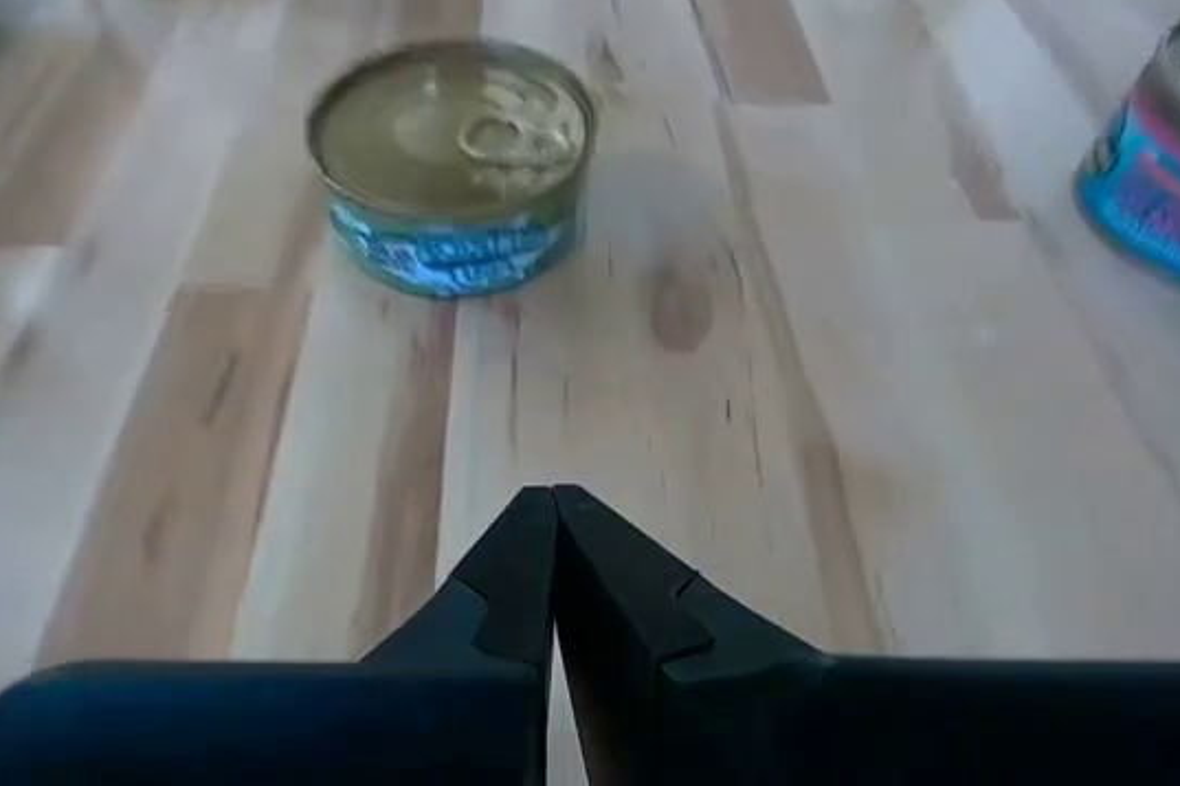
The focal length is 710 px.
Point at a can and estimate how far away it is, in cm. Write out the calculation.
Pixel: (451, 128)
Endpoints: (321, 170), (585, 170)
Apparent size = 585 − 321 = 264 px
Actual size ≈ 7.3 cm
Distance = focal length × actual size ÷ apparent size = 710 × 7.3 ÷ 264 = 19.6 cm
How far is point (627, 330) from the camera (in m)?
0.203
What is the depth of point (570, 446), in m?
0.181
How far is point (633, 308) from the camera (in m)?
0.207
